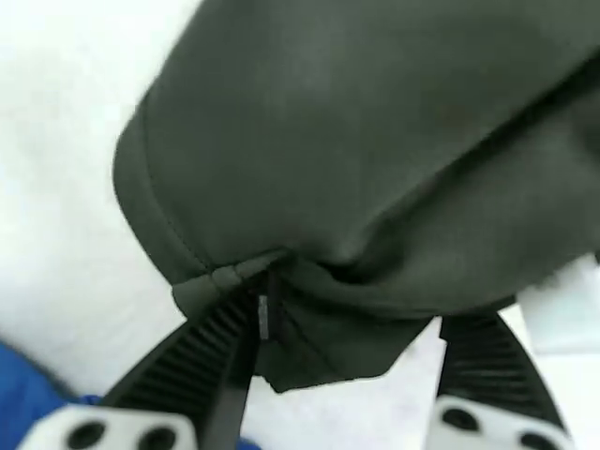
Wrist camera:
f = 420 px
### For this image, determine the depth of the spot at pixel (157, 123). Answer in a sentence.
The distance between the lens and the spot at pixel (157, 123) is 12.4 cm.

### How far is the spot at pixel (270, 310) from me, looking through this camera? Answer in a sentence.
The scene depth at the spot at pixel (270, 310) is 11.7 cm.

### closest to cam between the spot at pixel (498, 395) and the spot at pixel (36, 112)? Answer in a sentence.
Out of the spot at pixel (498, 395) and the spot at pixel (36, 112), closest to the camera is the spot at pixel (498, 395).

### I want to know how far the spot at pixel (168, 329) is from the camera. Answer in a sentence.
Measured from the camera, the spot at pixel (168, 329) is 14.5 cm away.

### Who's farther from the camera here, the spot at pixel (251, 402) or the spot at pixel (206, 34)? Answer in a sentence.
Comparing the spot at pixel (206, 34) and the spot at pixel (251, 402), the more distant object is the spot at pixel (251, 402).

